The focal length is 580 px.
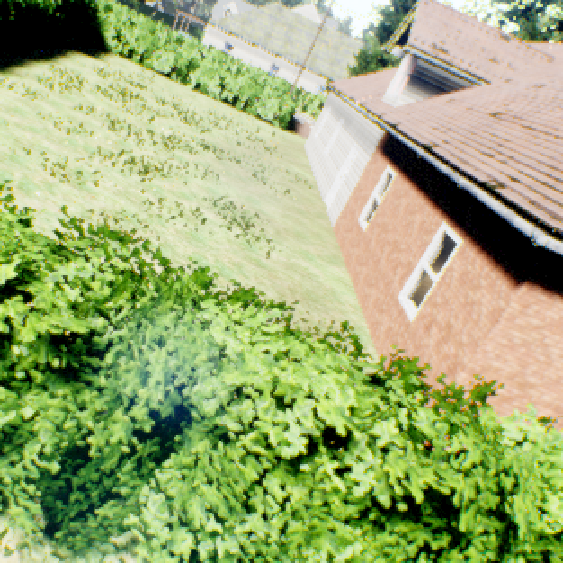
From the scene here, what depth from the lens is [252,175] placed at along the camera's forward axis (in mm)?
19398

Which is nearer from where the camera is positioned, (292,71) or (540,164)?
(540,164)

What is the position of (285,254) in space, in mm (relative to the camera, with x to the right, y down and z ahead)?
(4, -656, 13483)

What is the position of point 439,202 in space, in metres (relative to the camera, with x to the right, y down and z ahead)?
(2.82, -1.48, 10.94)

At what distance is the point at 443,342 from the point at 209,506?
5386 mm

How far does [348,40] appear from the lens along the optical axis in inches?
2389

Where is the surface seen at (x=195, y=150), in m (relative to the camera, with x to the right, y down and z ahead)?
(-3.00, -4.46, 19.05)

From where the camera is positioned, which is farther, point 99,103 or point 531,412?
point 99,103

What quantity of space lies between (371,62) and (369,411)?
30.6 m

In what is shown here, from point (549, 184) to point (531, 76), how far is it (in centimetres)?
971

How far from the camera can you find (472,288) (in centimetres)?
858

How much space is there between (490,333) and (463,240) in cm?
217

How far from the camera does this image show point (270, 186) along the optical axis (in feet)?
63.0

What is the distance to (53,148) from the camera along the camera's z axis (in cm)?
1268

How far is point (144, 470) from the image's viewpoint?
3.93 m

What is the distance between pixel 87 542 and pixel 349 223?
506 inches

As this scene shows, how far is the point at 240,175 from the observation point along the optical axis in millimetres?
18677

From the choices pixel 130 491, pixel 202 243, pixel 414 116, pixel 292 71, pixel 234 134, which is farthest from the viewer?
pixel 292 71

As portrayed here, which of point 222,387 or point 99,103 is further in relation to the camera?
point 99,103

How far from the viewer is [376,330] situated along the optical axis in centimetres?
1123

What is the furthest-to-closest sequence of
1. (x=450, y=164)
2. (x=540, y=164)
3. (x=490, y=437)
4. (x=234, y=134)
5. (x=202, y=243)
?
(x=234, y=134) > (x=202, y=243) > (x=450, y=164) > (x=540, y=164) > (x=490, y=437)

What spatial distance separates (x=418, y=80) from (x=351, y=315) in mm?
9007

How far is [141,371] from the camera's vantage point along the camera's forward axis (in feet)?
12.2
